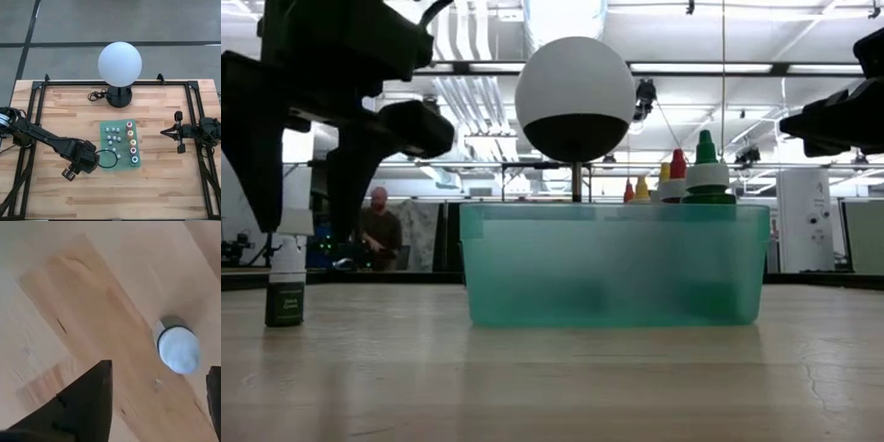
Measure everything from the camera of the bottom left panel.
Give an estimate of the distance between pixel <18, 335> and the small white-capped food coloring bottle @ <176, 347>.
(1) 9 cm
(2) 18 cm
1

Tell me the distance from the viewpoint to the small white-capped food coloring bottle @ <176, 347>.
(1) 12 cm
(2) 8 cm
1

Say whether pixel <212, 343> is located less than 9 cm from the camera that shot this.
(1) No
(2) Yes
1

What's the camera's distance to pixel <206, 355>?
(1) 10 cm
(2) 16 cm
2

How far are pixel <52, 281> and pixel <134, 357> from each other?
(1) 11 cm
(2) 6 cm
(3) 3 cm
2

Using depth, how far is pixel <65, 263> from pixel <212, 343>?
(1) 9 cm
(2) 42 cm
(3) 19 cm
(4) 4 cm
1

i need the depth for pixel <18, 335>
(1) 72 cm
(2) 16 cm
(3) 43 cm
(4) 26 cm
2

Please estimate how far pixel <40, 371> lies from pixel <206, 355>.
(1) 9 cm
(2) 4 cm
1

